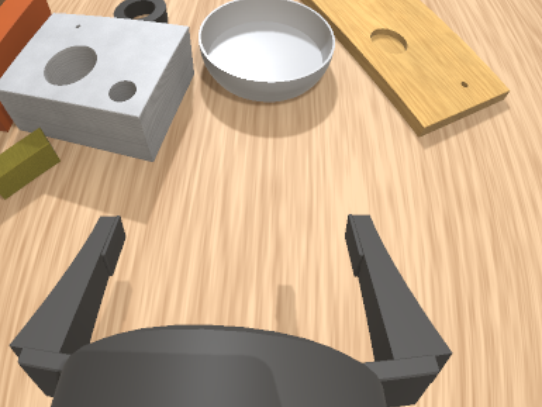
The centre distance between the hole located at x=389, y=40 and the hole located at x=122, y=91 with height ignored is 244 mm.
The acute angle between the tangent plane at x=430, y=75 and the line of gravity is 90 degrees.
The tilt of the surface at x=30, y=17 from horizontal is 89 degrees.
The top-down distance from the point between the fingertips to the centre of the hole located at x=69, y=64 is 195 mm.
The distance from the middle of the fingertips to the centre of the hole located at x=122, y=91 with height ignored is 143 mm.
